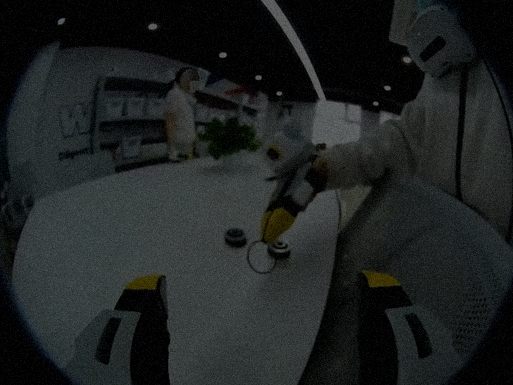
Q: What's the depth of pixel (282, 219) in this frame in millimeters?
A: Approximately 218 millimeters
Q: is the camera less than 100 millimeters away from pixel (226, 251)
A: Nope
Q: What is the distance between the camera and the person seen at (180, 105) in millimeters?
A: Approximately 1176 millimeters
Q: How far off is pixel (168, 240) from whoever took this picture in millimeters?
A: Approximately 294 millimeters
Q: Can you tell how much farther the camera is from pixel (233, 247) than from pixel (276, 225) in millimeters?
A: Approximately 88 millimeters
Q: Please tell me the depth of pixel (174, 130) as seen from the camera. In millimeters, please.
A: Approximately 1209 millimeters
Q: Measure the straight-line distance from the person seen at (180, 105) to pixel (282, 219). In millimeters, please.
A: Approximately 1430 millimeters
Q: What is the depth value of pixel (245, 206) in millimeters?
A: Approximately 492 millimeters
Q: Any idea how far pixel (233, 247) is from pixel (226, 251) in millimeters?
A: Approximately 18 millimeters
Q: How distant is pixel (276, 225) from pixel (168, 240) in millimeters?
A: Approximately 221 millimeters
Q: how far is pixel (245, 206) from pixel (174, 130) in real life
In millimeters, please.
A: Approximately 1135 millimeters
